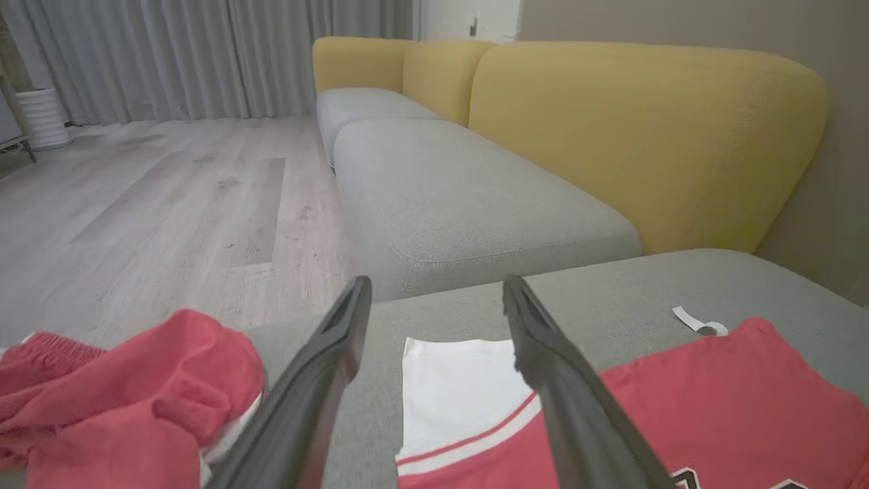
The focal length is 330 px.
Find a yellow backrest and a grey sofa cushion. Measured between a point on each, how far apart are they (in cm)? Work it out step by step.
Yellow backrest: at (677, 130), depth ~ 65.2 cm
Grey sofa cushion: at (466, 218), depth ~ 64.7 cm
Difference in the image plane ~ 46.4 cm
Depth difference = 65.2 - 64.7 = 0.5 cm
Straight-line distance = sqrt(difference in the image plane**2 + depth difference**2) = sqrt(46.4**2 + 0.5**2) = 46.4 cm
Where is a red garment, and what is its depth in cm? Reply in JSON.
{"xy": [113, 413], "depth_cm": 21.9}
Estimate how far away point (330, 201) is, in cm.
155.0
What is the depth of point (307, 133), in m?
2.590
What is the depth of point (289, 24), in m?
2.819
